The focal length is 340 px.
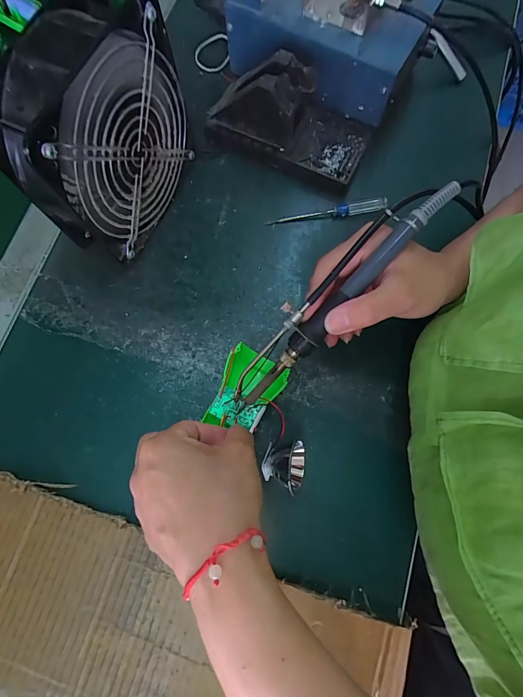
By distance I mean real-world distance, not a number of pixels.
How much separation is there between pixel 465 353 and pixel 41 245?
0.39 meters

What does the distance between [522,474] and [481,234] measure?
0.14m

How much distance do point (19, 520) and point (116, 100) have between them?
334 mm

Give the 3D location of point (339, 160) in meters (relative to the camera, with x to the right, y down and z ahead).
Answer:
(0.081, -0.195, 0.356)

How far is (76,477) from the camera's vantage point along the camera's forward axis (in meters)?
0.29

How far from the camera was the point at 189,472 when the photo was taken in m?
0.19

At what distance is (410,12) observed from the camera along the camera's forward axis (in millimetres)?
311

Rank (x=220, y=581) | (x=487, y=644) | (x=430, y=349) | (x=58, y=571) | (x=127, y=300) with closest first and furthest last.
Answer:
(x=220, y=581) < (x=487, y=644) < (x=430, y=349) < (x=58, y=571) < (x=127, y=300)

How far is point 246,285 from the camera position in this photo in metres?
0.34

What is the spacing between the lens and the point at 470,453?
198mm

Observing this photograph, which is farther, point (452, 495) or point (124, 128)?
point (124, 128)

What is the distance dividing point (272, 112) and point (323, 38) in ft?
0.29

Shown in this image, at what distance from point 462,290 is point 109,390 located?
308 millimetres

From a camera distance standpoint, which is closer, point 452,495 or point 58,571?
point 452,495

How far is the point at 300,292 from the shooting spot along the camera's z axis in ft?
1.09

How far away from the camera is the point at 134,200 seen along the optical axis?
30.3cm

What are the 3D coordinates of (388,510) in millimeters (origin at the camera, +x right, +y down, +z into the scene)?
(105, 134, 283)

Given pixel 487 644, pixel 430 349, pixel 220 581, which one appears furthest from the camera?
pixel 430 349

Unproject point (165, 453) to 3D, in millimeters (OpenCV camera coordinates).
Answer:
(-55, 61, 197)

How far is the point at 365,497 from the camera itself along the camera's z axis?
28.7 cm

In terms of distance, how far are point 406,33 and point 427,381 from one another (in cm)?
31.7

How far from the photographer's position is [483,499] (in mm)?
183
